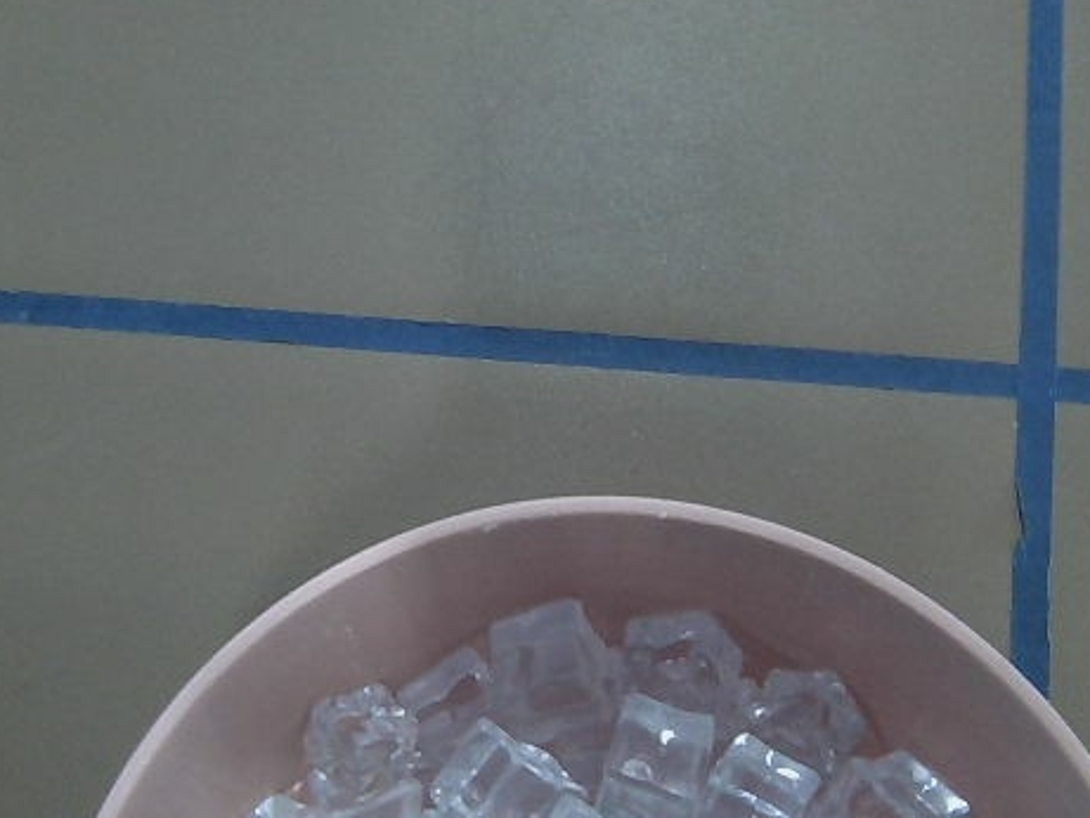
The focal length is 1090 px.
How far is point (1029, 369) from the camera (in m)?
0.303
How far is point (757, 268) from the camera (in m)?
0.312
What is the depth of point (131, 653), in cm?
30.3
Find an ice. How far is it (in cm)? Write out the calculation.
Location: (660, 752)
Edges: (605, 757), (701, 785)
Span in the image = √((701 − 605)² + (785 − 757)²) = 100 px
Real span ≈ 2.1 cm
Depth = focal length × real span / span in the image = 1090 × 2.1 / 100 = 22.9 cm
